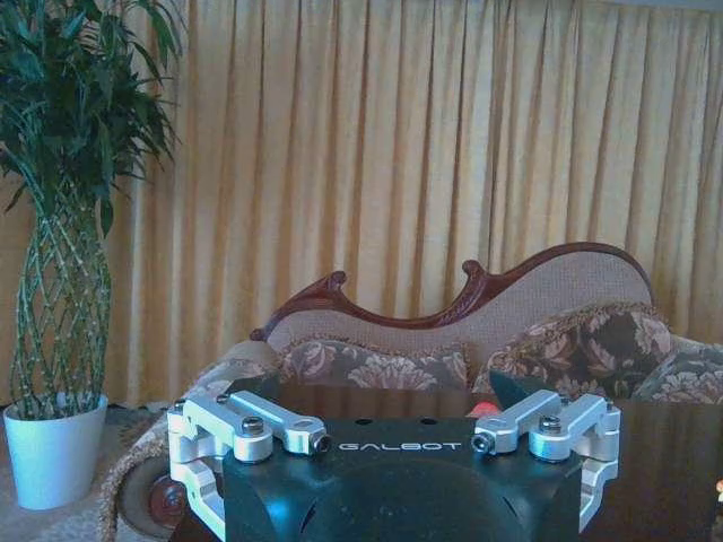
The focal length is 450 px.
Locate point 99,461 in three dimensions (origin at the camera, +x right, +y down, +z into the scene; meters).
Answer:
(-1.132, 0.794, 1.893)

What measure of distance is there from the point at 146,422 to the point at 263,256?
1038mm

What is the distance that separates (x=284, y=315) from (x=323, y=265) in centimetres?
59.4

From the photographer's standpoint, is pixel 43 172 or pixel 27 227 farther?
pixel 27 227

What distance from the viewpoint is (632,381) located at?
157.0 cm

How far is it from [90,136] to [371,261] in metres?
1.355

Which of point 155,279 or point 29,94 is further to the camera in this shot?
point 155,279

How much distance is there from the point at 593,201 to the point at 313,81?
1645mm

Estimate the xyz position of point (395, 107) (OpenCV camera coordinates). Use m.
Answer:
(0.168, -0.879, 2.313)

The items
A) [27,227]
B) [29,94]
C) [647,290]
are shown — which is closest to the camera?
[29,94]

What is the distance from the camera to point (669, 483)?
0.439m

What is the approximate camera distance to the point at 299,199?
2.331 meters

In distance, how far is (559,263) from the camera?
6.116ft

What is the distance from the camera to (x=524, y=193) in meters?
2.430

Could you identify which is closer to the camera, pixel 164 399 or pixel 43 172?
pixel 43 172

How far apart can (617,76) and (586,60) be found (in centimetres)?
18.9

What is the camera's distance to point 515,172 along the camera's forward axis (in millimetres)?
2391

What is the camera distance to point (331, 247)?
235.8cm

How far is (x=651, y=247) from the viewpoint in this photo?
2.460m

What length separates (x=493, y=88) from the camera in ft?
7.596

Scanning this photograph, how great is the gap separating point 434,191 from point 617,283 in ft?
3.188

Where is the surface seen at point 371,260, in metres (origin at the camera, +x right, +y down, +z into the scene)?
(0.039, -0.086, 2.369)

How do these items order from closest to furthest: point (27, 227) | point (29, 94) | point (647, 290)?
point (29, 94) < point (647, 290) < point (27, 227)
